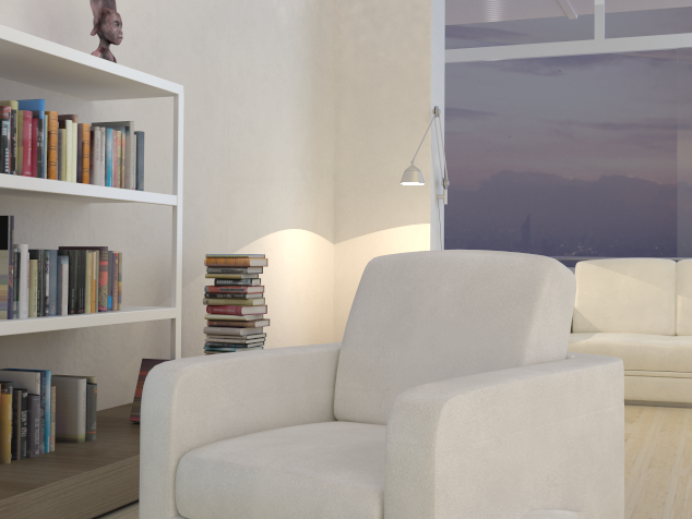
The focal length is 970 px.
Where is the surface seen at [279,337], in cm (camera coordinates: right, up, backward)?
(-41, -48, -603)

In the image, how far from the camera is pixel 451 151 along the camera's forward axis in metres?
13.6

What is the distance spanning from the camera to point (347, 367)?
2.73 metres

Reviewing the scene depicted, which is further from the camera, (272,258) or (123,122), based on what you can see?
(272,258)

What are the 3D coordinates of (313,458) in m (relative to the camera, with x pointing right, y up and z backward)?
(-0.07, -0.44, -2.17)

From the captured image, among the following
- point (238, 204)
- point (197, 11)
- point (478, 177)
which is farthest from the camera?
point (478, 177)

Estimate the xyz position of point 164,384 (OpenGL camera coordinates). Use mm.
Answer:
(-443, -304, -2391)

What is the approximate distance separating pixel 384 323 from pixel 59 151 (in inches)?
57.4

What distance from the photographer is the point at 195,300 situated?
16.7 feet

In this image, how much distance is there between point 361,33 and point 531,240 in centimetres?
781

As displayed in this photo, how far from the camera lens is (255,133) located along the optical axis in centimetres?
570

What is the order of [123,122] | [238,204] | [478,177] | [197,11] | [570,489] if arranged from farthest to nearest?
1. [478,177]
2. [238,204]
3. [197,11]
4. [123,122]
5. [570,489]

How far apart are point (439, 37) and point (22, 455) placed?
4507 mm

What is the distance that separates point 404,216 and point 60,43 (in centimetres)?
313

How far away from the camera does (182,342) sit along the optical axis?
4.96m

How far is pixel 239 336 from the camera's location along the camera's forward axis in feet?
15.4

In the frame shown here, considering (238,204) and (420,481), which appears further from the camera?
(238,204)

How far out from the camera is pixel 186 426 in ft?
7.83

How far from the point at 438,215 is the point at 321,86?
3.96 feet

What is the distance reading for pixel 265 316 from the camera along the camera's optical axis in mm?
5849

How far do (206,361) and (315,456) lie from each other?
0.43 metres

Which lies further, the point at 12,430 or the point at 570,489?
the point at 12,430

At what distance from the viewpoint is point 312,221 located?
650cm
